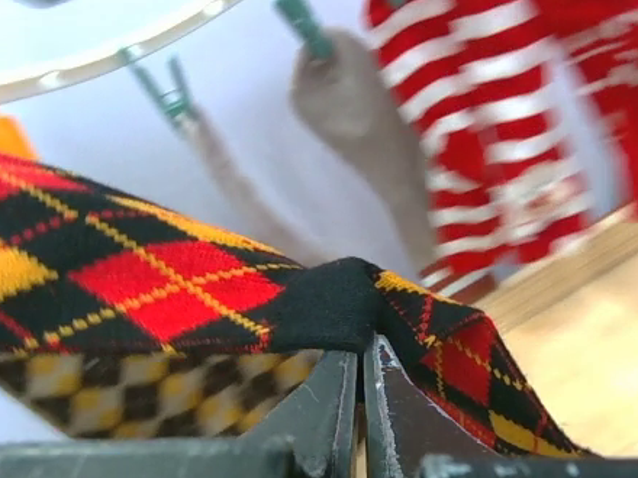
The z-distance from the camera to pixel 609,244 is 53.7 cm.
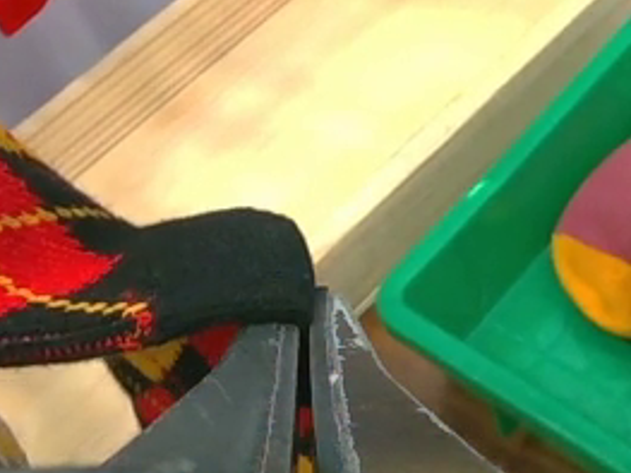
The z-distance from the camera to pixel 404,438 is 8.9 cm.
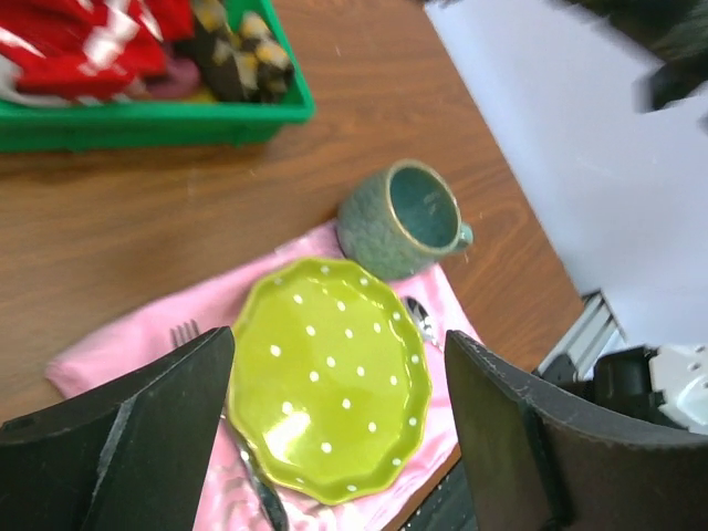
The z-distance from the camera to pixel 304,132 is 45.3 cm.
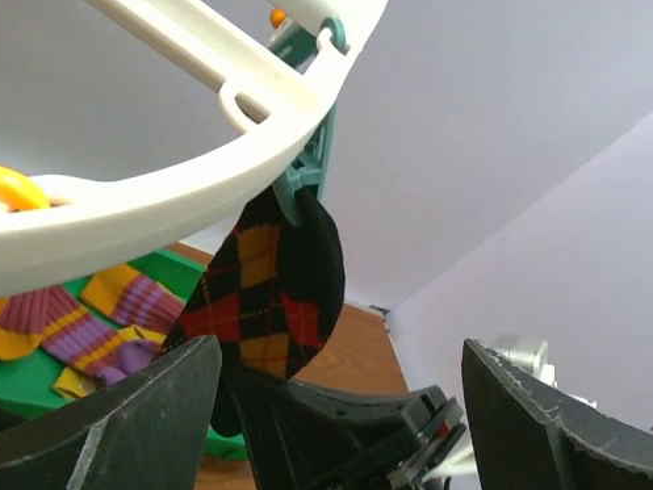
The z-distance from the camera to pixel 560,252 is 93.3 cm.
